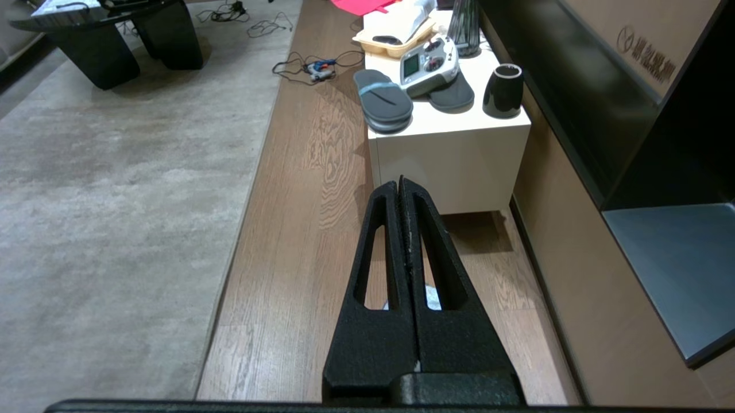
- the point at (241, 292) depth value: 107 centimetres
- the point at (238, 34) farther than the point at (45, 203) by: 92 centimetres
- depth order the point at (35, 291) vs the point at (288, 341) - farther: the point at (35, 291)
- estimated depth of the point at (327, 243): 117 centimetres
